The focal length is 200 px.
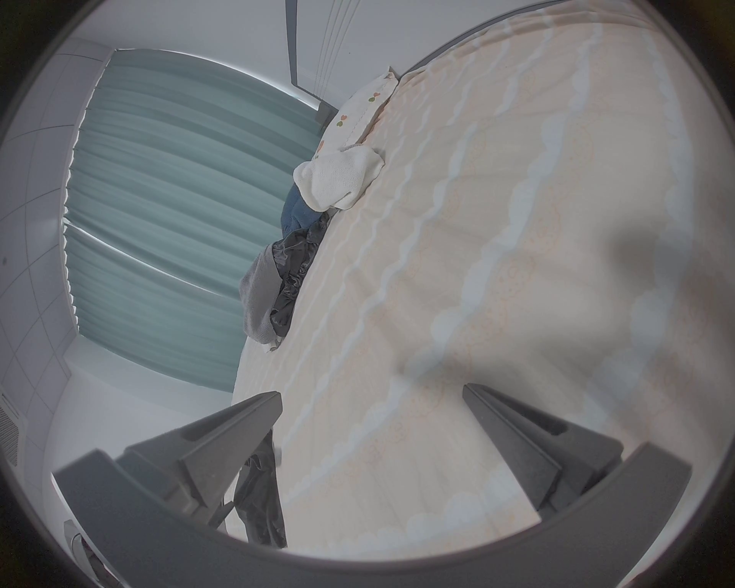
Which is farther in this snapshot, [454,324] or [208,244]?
[208,244]

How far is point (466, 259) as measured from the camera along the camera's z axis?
4.41 inches

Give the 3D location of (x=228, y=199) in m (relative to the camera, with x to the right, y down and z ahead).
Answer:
(-1.036, -0.714, 1.217)

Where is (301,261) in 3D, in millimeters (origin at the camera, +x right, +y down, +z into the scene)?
(-147, -75, 435)

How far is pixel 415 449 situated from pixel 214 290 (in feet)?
6.631

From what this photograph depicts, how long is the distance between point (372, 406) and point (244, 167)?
5.497 feet

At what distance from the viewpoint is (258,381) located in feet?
1.711

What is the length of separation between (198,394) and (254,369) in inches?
96.36

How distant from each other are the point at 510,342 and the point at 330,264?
27.5 cm

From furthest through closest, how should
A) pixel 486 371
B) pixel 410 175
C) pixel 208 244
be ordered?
pixel 208 244
pixel 410 175
pixel 486 371

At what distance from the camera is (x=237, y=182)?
118.0 centimetres

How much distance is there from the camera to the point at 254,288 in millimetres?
394

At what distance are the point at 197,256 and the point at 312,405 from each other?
1.820 meters

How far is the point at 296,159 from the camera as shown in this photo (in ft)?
4.120

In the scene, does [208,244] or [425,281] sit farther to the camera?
[208,244]

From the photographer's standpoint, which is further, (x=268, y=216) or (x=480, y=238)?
(x=268, y=216)

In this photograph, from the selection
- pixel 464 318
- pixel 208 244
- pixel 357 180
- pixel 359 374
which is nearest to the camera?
pixel 464 318

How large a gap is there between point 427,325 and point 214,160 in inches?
68.80

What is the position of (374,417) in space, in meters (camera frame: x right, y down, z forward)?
(0.006, 0.087, 0.128)

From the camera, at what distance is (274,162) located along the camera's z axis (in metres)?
1.210

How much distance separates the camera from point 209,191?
1.133 metres

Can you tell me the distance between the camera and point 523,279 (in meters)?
0.079

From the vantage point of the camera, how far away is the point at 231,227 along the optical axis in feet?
4.368
